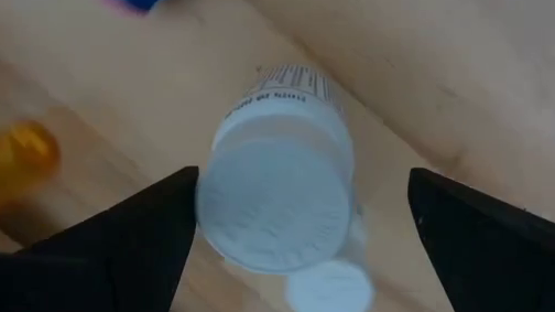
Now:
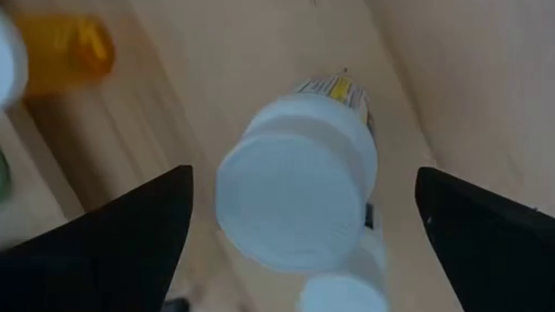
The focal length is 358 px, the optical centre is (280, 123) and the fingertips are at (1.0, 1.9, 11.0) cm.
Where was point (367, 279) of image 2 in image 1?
[351, 260]
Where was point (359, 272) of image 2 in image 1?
[345, 256]
